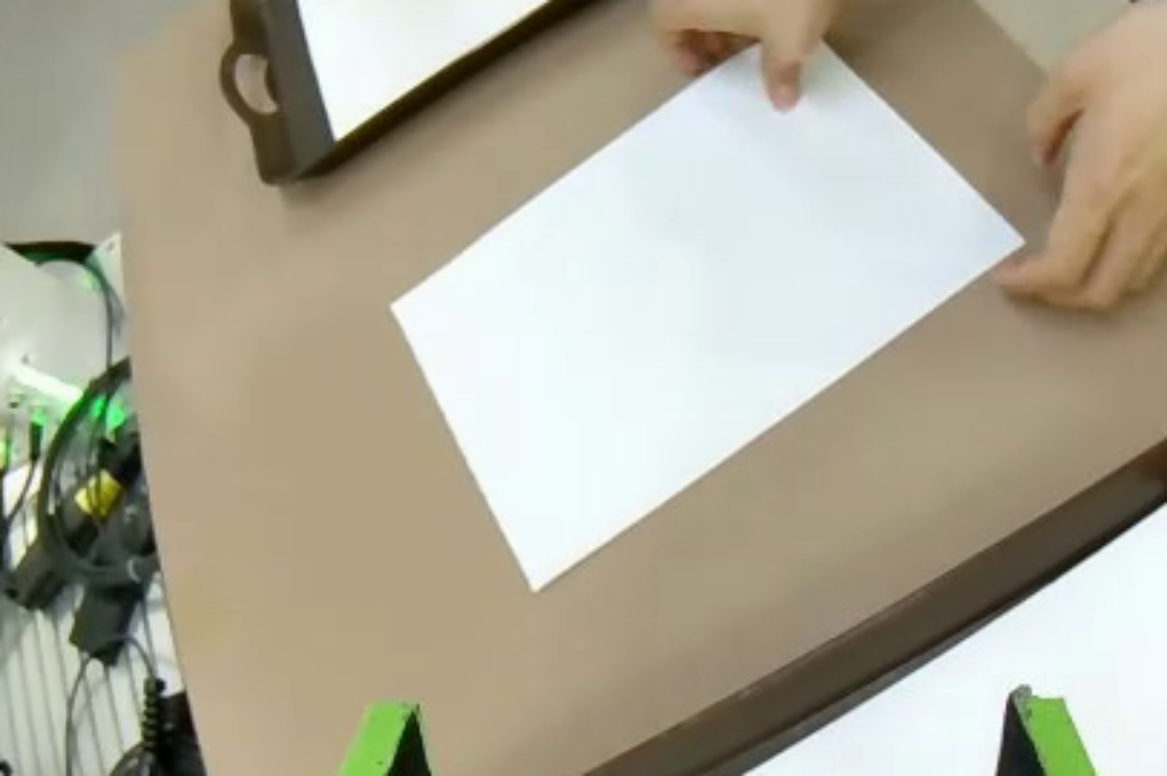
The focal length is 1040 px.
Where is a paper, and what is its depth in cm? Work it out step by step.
Location: (740, 248)
Opposite edges: (462, 451), (909, 126)
Apparent size = sqrt((909 - 462)^2 + (451 - 126)^2) = 553 px
Physical size ≈ 29.4 cm
Depth = focal length * physical size / apparent size = 1040 * 29.4 / 553 = 55.3 cm
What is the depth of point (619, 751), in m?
0.46
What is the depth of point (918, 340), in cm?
48.5
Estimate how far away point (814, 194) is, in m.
0.53
